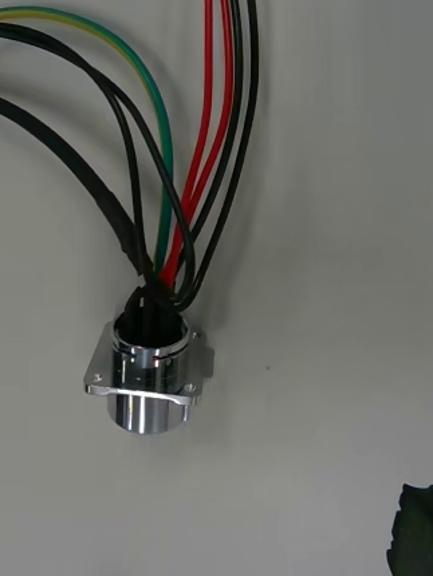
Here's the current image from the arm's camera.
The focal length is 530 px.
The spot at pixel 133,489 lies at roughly 17.0 cm from the camera.
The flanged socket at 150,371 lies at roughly 13.4 cm from the camera.
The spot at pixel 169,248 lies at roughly 15.5 cm from the camera.
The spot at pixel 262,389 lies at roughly 16.1 cm from the camera.
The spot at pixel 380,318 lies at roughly 15.4 cm from the camera.
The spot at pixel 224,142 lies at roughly 15.3 cm from the camera.
